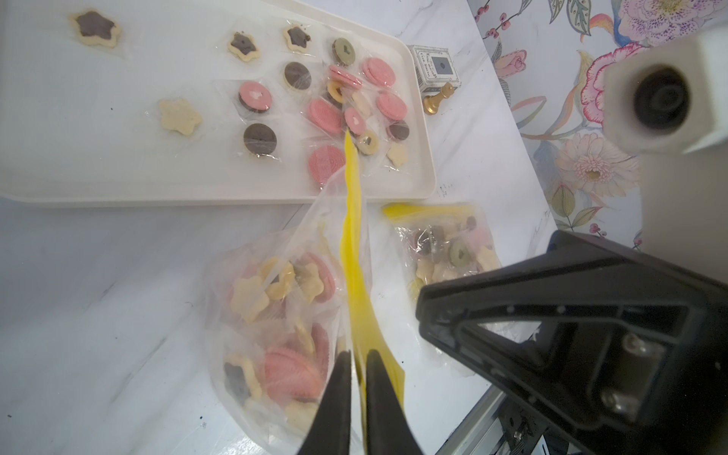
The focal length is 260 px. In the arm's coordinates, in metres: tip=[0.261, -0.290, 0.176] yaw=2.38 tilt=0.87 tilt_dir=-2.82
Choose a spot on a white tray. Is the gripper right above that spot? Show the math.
White tray: at (79, 155)
Going straight down, the gripper lands at: (274, 327)
Offset right in the picture ≈ -0.151 m
Offset up in the picture ≈ 0.120 m
Picture right, in the arm's axes = (cos(yaw), sin(yaw)) = (cos(2.38), sin(2.38)) = (-0.724, 0.690)
Picture up, in the arm's axes = (-sin(yaw), cos(yaw)) = (-0.690, -0.724)
Move = offset right × picture right + offset up × picture up = -0.151 × (-0.724, 0.690) + 0.120 × (-0.690, -0.724) = (0.027, -0.191) m
Target = tip + move = (0.261, -0.290) + (0.027, -0.191) = (0.288, -0.481) m
Length of the move = √(0.027² + (-0.191)²) = 0.193 m
Lined up (within 0.02 m)? 0.193 ≥ 0.02, so no
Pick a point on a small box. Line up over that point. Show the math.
Small box: at (433, 62)
Going straight down, the gripper lands at: (274, 327)
Offset right in the picture ≈ 0.210 m
Offset up in the picture ≈ 0.361 m
Picture right, in the arm's axes = (cos(yaw), sin(yaw)) = (cos(2.38), sin(2.38)) = (-0.724, 0.690)
Picture up, in the arm's axes = (-sin(yaw), cos(yaw)) = (-0.690, -0.724)
Move = offset right × picture right + offset up × picture up = 0.210 × (-0.724, 0.690) + 0.361 × (-0.690, -0.724) = (-0.401, -0.116) m
Target = tip + move = (0.261, -0.290) + (-0.401, -0.116) = (-0.140, -0.406) m
Length of the move = √((-0.401)² + (-0.116)²) = 0.417 m
Already lined up (within 0.02 m)? 0.417 ≥ 0.02, so no
